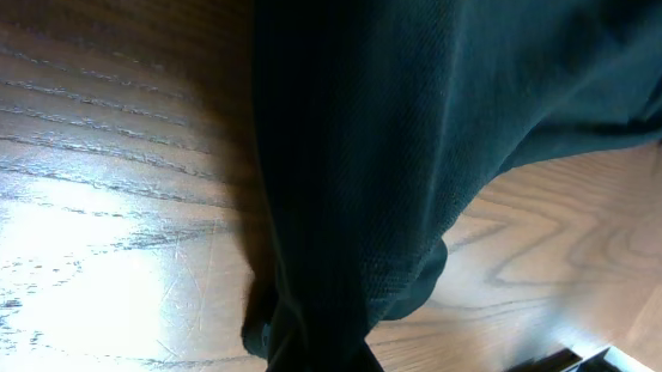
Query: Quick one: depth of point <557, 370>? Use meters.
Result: 0.497
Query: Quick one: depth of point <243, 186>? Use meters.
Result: 0.146
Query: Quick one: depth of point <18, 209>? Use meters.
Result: 0.107
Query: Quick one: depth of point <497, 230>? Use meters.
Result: 0.280
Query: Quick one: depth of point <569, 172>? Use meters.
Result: 0.310
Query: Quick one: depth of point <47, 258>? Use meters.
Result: 0.116
